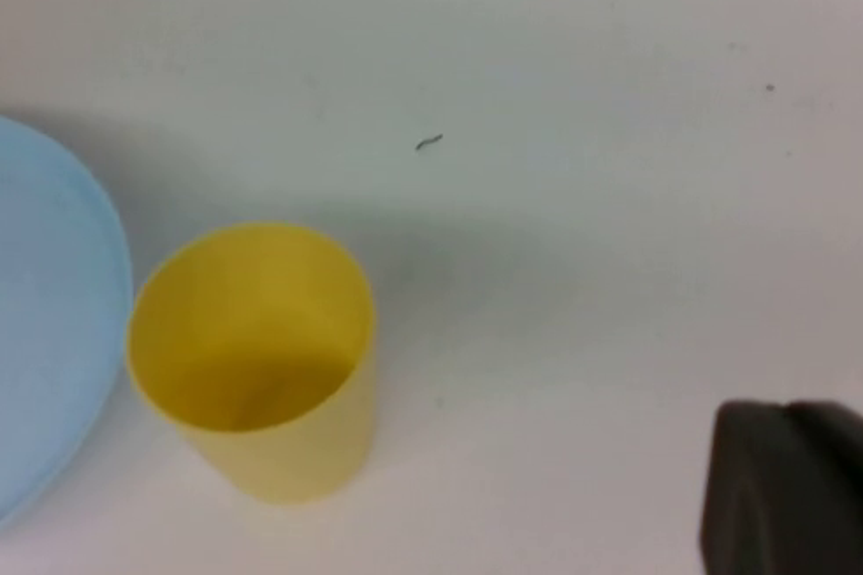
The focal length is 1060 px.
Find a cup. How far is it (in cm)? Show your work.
Position in the image: (253, 324)
Endpoints: (251, 224), (251, 493)
Apparent size = 493 - 224 = 269 px
Physical size: about 9.1 cm
Distance from the camera = focal length * physical size / apparent size = 1060 * 9.1 / 269 = 35.9 cm
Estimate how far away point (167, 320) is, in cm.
34.6
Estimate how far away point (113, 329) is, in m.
0.426
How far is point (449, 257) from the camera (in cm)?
44.1
